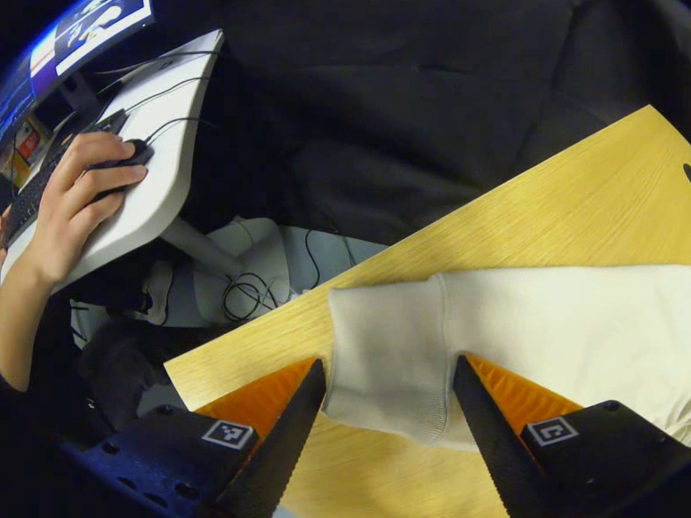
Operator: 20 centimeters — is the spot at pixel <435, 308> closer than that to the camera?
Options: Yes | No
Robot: Yes
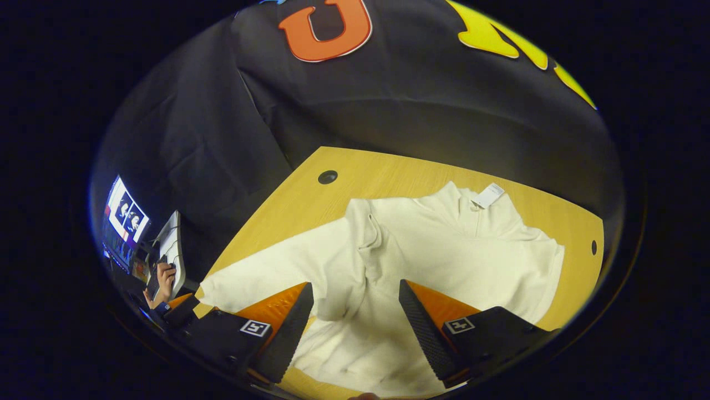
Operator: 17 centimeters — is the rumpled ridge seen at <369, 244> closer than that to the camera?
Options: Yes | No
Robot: No
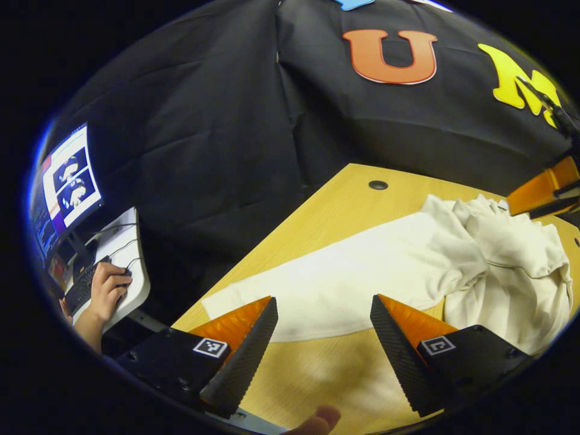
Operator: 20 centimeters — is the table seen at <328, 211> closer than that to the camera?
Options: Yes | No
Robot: No
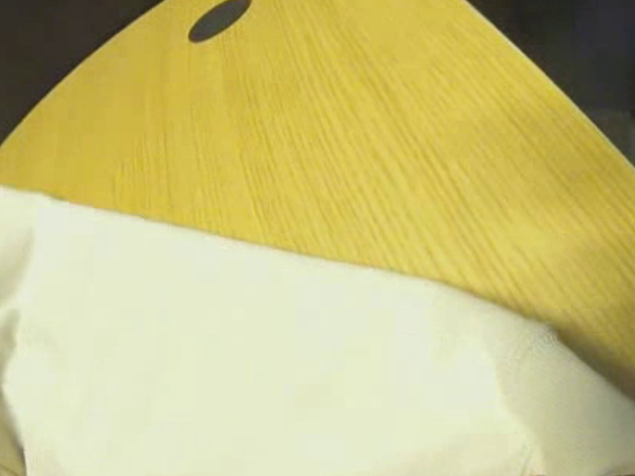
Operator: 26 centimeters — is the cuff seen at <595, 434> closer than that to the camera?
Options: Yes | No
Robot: Yes
